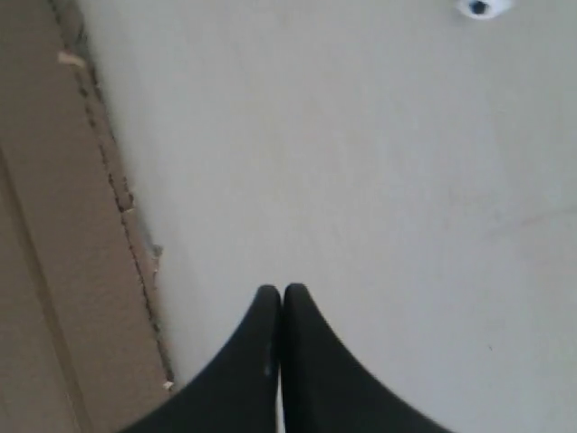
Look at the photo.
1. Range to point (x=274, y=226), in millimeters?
About 287 mm from the camera.
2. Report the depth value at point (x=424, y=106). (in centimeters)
28.2 cm.
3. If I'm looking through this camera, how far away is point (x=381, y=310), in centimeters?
Approximately 30.0 cm.
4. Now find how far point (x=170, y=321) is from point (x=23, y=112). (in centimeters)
The distance is about 15.5 cm.
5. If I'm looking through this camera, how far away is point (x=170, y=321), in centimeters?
The depth is 29.4 cm.
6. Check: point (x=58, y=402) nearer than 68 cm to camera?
Yes.
